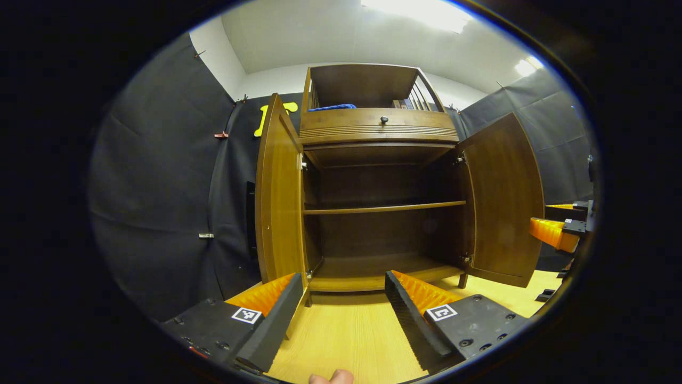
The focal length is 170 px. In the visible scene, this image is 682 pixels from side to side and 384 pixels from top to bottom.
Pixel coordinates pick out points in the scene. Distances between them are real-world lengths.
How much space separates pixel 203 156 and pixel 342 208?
916mm

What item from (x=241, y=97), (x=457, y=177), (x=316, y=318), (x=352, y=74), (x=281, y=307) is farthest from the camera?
(x=241, y=97)

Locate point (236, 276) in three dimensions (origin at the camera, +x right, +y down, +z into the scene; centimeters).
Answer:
(-65.9, 59.5, 81.8)

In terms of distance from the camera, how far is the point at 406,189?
88.1 cm

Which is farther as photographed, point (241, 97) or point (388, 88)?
point (241, 97)

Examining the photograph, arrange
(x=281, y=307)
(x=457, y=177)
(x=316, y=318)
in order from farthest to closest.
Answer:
(x=457, y=177) → (x=316, y=318) → (x=281, y=307)

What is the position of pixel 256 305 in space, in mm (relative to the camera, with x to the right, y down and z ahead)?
(-55, 84, 79)

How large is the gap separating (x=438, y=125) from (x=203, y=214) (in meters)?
1.27

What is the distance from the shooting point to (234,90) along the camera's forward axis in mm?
1159

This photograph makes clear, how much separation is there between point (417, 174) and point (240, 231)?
1.12 m

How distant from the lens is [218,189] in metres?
0.87

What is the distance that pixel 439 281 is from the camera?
21.85 inches

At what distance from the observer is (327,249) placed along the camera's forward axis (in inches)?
34.61

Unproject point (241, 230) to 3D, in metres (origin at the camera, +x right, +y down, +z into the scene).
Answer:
(-0.606, 0.256, 0.905)

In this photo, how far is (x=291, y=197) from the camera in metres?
0.43

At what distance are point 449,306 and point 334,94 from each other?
44.52 inches

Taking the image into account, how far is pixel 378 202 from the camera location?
887 millimetres

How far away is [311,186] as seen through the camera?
680mm

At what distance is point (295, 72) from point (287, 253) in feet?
6.01

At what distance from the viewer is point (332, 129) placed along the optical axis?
54.1cm

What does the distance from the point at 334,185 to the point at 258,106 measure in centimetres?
94.7

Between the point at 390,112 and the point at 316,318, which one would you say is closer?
the point at 316,318

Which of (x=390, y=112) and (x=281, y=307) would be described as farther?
(x=390, y=112)
